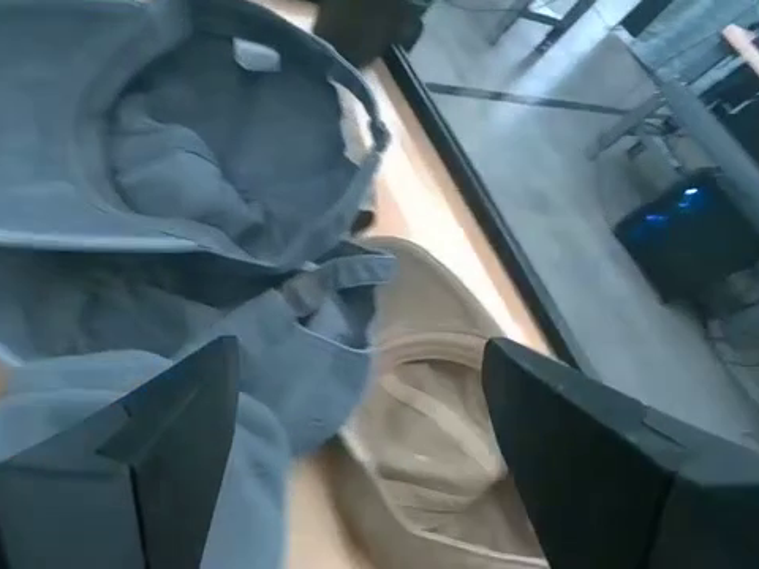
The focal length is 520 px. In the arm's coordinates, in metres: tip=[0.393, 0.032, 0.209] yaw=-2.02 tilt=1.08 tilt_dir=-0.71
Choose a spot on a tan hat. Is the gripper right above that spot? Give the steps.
Tan hat: pixel (440, 427)
Spot straight below the gripper: (147, 546)
Offset right in the picture: about 0.183 m
Offset up in the picture: about 0.086 m
Picture right, in the arm's axes = (cos(yaw), sin(yaw)) = (cos(-2.02), sin(-2.02)) = (-0.434, -0.901)
Picture up, in the arm's axes = (-sin(yaw), cos(yaw)) = (0.901, -0.434)
Move = offset right * picture right + offset up * picture up = 0.183 * (-0.434, -0.901) + 0.086 * (0.901, -0.434) = (-0.002, -0.202) m
Target = tip + move = (0.393, 0.032) + (-0.002, -0.202) = (0.391, -0.170) m
Distance to move = sqrt((-0.002)^2 + (-0.202)^2) = 0.202 m
Lined up (within 0.02 m)? 0.202 >= 0.02, so no
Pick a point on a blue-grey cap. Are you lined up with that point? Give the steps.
Blue-grey cap: pixel (215, 143)
Spot straight below the gripper: (147, 546)
Offset right in the picture: about -0.011 m (as if seen from straight overhead; perspective puts the point's pixel right of the landing spot)
Offset up in the picture: about 0.264 m
Picture right, in the arm's axes = (cos(yaw), sin(yaw)) = (cos(-2.02), sin(-2.02)) = (-0.434, -0.901)
Picture up, in the arm's axes = (-sin(yaw), cos(yaw)) = (0.901, -0.434)
Move = offset right * picture right + offset up * picture up = -0.011 * (-0.434, -0.901) + 0.264 * (0.901, -0.434) = (0.243, -0.105) m
Target = tip + move = (0.393, 0.032) + (0.243, -0.105) = (0.636, -0.073) m
Distance to move = sqrt(0.243^2 + (-0.105)^2) = 0.265 m
Lined up (within 0.02 m)? 0.265 >= 0.02, so no
